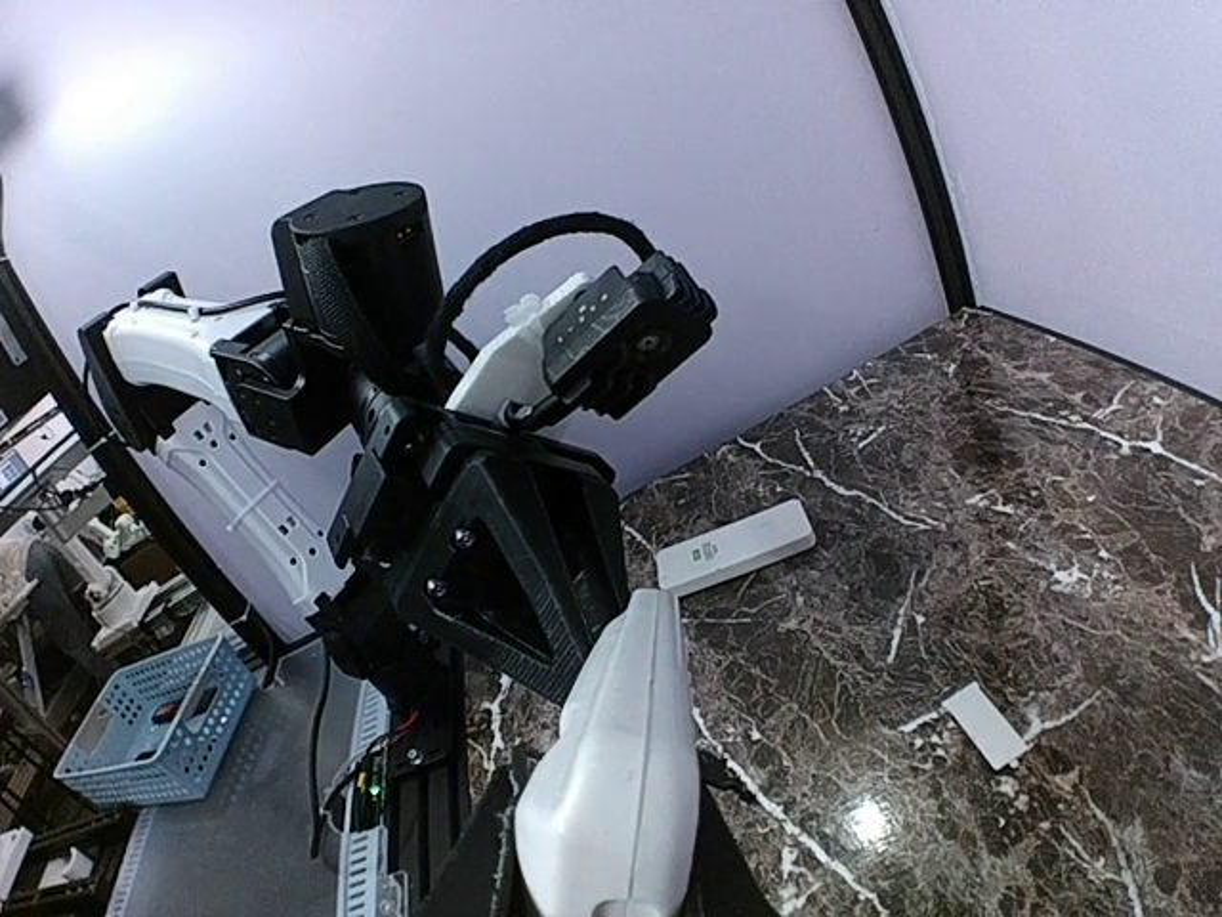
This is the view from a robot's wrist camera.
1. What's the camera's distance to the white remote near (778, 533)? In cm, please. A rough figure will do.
I'd estimate 53 centimeters.
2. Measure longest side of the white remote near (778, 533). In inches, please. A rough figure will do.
I make the white remote near (778, 533) about 5 inches.
